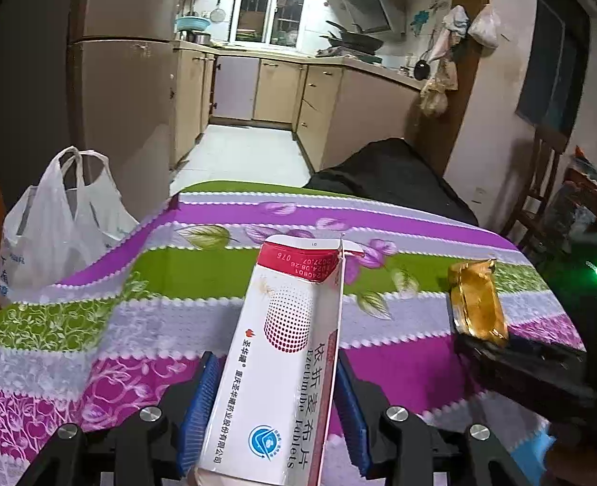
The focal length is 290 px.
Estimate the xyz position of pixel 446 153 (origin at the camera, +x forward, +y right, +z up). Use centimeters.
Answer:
(131.6, 76.0, 47.9)

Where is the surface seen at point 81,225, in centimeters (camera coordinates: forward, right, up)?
(42.4, -38.9, 4.6)

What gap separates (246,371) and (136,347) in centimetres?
11.0

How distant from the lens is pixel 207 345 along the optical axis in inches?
7.07

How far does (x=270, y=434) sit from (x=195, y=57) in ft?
6.252

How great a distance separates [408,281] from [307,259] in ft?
0.571

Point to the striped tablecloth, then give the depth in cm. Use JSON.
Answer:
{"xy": [161, 272], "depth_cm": 22.5}

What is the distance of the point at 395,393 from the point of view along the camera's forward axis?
0.572 ft

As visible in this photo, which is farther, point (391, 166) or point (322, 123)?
point (322, 123)

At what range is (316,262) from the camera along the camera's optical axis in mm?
146

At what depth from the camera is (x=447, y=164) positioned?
132.9 cm

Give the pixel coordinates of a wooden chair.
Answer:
[546, 196]

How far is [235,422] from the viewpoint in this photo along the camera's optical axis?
3.41 inches

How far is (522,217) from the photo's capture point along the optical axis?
119.5cm

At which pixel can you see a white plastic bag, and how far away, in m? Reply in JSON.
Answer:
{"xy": [56, 230], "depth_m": 0.354}

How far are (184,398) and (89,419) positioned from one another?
4.16 inches

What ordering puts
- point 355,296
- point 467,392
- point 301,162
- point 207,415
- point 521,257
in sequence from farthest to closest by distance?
point 301,162
point 521,257
point 355,296
point 467,392
point 207,415

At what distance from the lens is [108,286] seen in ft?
0.911

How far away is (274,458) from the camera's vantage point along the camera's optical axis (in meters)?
0.081

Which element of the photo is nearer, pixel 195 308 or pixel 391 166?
pixel 195 308
